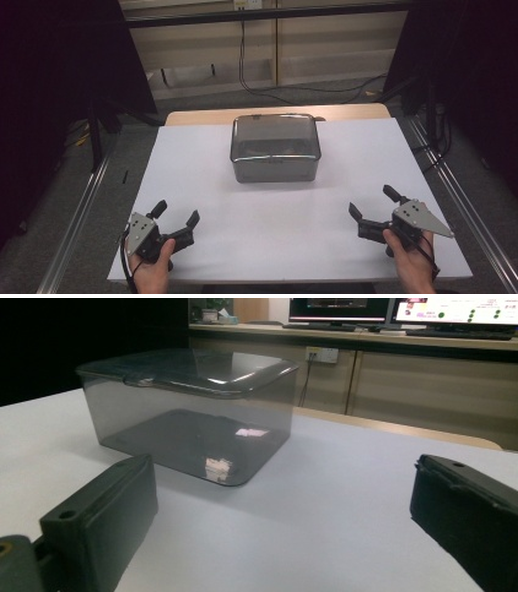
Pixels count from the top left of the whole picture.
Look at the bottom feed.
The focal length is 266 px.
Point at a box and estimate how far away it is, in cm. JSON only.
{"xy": [190, 408], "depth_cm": 24.9}
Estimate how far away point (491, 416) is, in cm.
126.5
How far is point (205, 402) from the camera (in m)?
0.237
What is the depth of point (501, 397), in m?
1.218
